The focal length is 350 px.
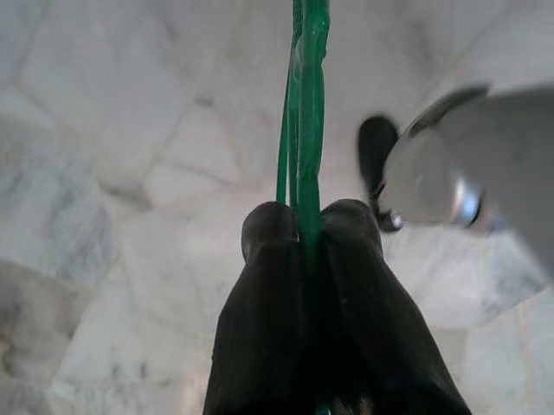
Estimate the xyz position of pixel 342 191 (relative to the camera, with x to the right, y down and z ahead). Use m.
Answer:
(0.112, -0.033, 0.605)

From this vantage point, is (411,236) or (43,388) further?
(43,388)

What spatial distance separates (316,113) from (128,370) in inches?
34.09

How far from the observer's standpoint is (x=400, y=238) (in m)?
0.61

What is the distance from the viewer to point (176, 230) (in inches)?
26.39

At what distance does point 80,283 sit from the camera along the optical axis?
737 millimetres

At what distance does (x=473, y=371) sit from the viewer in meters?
0.64

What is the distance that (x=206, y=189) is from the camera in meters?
0.64

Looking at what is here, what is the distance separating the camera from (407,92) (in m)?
0.55

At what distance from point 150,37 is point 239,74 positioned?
0.549ft

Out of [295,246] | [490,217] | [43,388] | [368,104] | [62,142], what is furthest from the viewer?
[43,388]

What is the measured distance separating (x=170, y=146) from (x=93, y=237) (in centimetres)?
26.0

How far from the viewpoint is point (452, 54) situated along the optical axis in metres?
0.52

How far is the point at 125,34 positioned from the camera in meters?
0.59

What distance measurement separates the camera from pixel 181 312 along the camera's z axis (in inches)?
28.15

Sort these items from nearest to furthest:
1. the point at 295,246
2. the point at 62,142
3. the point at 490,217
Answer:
the point at 295,246 < the point at 490,217 < the point at 62,142

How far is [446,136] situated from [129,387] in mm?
852

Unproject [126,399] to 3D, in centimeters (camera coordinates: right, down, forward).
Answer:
(-35.0, 43.9, 80.0)

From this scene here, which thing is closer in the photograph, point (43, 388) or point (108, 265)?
point (108, 265)

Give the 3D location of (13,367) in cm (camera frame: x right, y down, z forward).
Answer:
(-64.1, 38.1, 83.7)

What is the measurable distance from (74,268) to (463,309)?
2.544 feet

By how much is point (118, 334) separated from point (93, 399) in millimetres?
210

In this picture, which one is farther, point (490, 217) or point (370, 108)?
point (370, 108)
